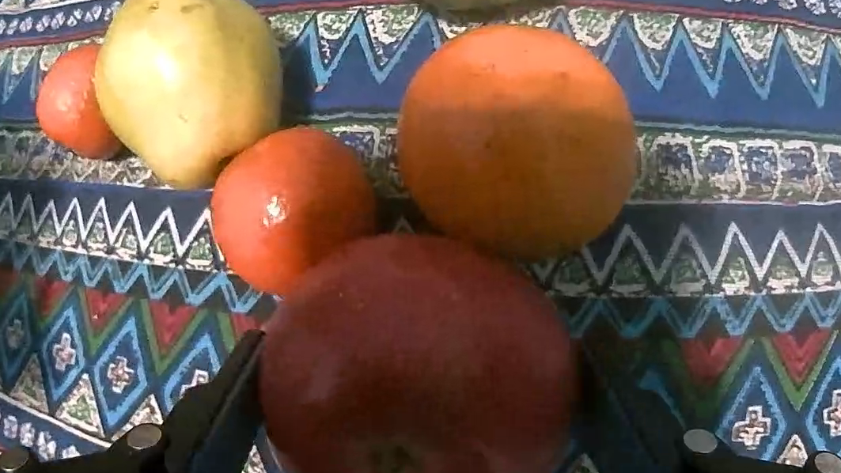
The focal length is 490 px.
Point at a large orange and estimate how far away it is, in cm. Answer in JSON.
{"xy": [515, 127], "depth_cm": 10.5}
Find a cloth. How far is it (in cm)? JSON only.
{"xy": [809, 270], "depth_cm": 12.5}
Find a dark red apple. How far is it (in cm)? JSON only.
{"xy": [418, 377], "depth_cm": 8.1}
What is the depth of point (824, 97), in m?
0.14
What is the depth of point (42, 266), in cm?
16.7
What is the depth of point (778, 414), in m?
0.12
